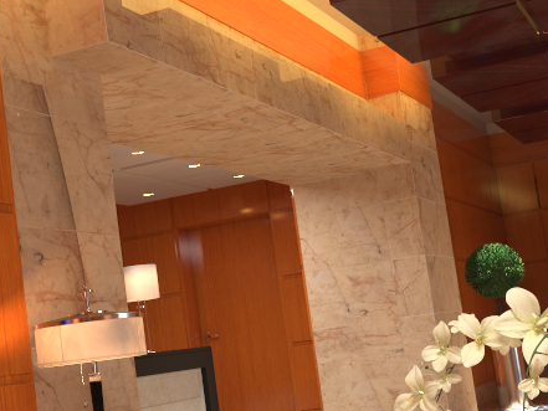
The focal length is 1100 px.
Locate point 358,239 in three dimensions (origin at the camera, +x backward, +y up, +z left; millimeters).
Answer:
(-11532, -350, -870)

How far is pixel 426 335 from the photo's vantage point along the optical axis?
11203 millimetres

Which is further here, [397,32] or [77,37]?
[397,32]

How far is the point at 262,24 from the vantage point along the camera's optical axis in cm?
897

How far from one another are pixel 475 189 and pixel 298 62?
707 centimetres

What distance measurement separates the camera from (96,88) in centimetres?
622

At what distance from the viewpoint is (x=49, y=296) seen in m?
5.39

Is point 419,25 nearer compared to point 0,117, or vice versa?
point 0,117

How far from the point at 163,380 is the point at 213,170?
2.55 m

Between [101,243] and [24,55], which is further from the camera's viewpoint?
[101,243]

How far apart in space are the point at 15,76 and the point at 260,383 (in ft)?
28.6

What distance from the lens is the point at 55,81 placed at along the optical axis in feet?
19.1

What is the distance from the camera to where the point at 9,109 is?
5350mm

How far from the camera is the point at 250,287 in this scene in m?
13.7

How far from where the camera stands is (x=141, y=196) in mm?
12447

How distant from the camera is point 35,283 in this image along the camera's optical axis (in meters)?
5.30

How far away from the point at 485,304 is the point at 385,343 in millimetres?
4368

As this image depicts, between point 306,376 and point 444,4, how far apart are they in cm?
624

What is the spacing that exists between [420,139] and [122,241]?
4.26 metres

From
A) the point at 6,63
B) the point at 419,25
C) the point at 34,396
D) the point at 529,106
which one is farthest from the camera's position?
the point at 529,106

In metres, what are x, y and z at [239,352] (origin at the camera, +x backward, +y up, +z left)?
(-13.75, -1.83, 0.44)

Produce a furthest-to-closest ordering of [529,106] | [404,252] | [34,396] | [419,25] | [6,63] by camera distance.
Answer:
[529,106], [404,252], [419,25], [6,63], [34,396]

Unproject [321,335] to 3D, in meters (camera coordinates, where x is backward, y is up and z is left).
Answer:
(-11.60, -1.37, -0.49)
